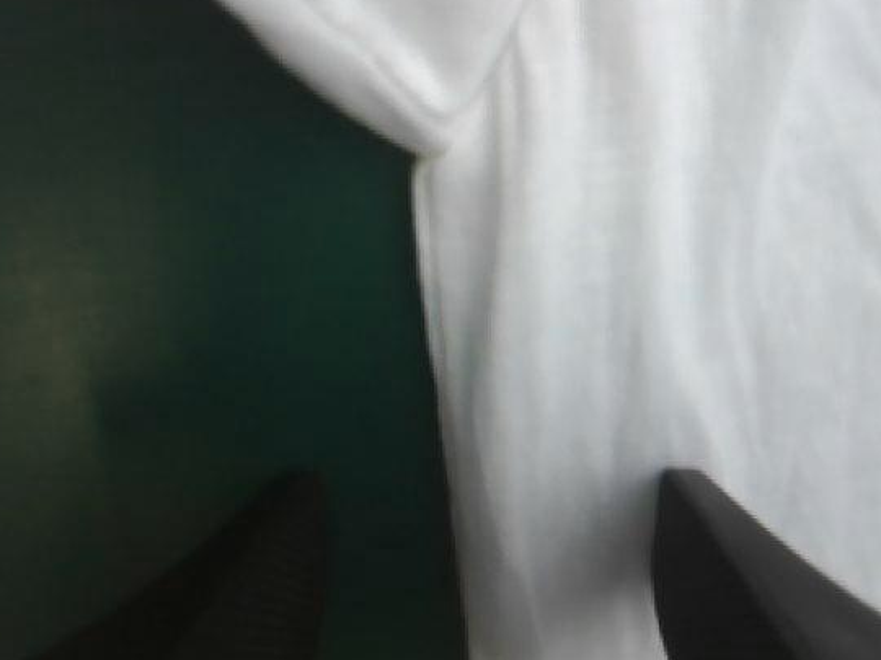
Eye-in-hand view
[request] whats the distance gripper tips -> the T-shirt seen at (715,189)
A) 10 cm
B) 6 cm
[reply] B)
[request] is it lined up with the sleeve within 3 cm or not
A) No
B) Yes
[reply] A)
